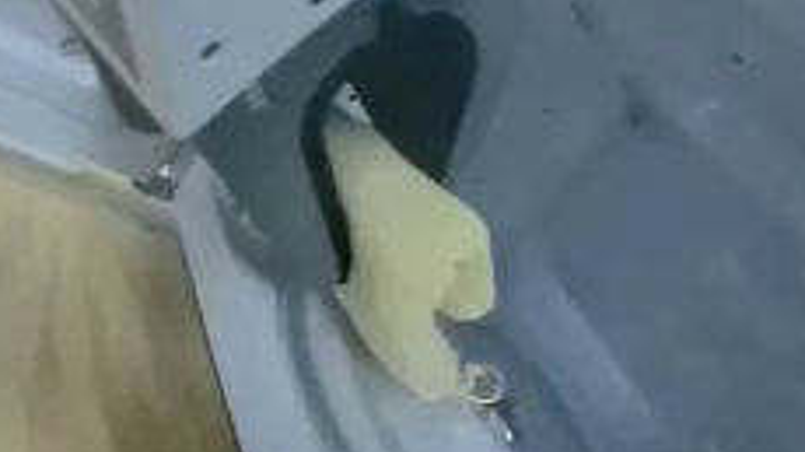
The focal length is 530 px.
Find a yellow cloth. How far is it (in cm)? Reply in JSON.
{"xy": [421, 264], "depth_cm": 15.7}
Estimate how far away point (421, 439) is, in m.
0.208
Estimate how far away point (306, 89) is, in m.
0.116
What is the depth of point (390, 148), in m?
0.172
